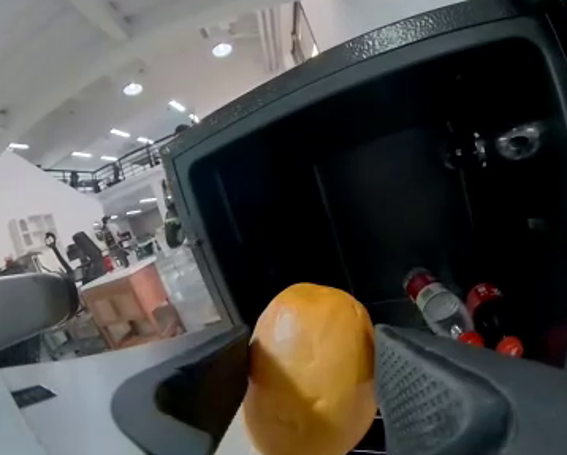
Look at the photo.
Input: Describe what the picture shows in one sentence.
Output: A gripper holds a rounded orange-yellow item in front of an open dark compartment with bottles inside, in a large room with ceiling lights.
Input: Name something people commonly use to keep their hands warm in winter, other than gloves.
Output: Mittens
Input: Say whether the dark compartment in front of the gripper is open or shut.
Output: The dark compartment is open.
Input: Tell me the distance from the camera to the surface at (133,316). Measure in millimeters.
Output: 1936 mm
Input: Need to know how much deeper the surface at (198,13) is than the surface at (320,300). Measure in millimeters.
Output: 1598 mm
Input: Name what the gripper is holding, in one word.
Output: Fruit
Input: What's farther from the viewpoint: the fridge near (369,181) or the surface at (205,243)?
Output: the fridge near (369,181)
